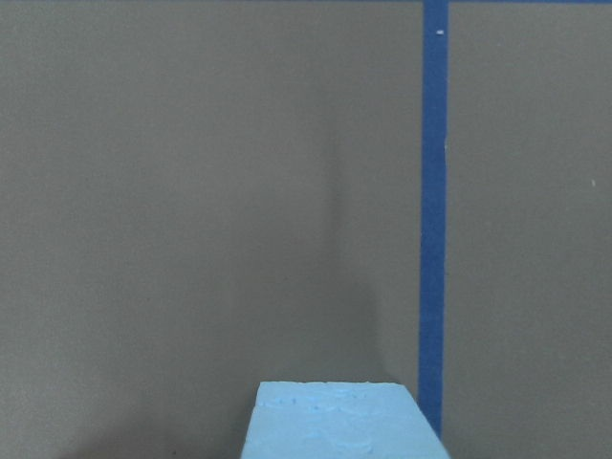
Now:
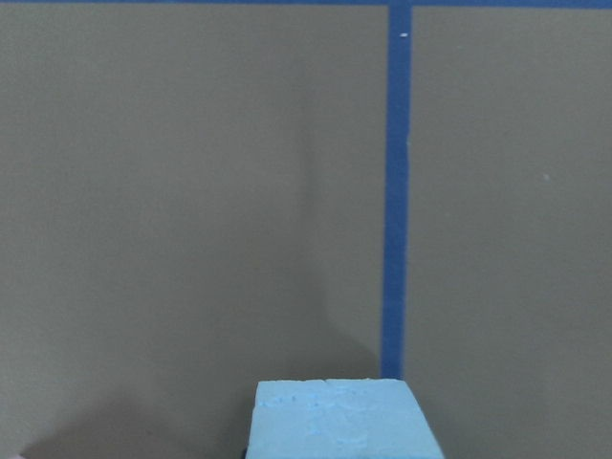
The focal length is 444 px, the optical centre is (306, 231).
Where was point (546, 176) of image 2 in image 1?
[593, 181]
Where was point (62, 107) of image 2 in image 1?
[82, 110]
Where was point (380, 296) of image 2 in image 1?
[416, 309]
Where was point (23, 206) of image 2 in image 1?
[42, 213]
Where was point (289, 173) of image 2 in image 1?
[320, 179]
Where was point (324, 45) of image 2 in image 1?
[357, 43]
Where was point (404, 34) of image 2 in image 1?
[440, 32]
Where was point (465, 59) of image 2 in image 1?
[506, 58]
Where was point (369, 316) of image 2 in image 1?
[405, 329]
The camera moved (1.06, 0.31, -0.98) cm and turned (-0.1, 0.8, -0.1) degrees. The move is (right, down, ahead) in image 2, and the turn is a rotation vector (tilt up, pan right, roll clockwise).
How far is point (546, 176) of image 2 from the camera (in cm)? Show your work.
Match in image 1: (593, 181)
Lens distortion: small
With the camera's turn undone = (593, 181) rotated by (0.1, -0.8, 0.1) degrees = (584, 181)
Parallax in x = 584 - 546 = 38 px
Pixels from centre = 584 - 306 = 278 px
Depth = (focal length * move right - pixels from centre * move ahead) / parallax = (444 * 1.06 - 278 * (-0.98)) / 38 = (470.64 - (-272.44)) / 38 = 743.08 / 38 = 19.6 cm
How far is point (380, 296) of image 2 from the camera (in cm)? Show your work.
Match in image 1: (416, 309)
Lens distortion: small
With the camera's turn undone = (416, 309) rotated by (0.1, -0.8, 0.1) degrees = (409, 308)
Parallax in x = 409 - 380 = 29 px
Pixels from centre = 409 - 306 = 103 px
Depth = (focal length * move right - pixels from centre * move ahead) / parallax = (444 * 1.06 - 103 * (-0.98)) / 29 = (470.64 - (-100.94)) / 29 = 571.58 / 29 = 19.7 cm
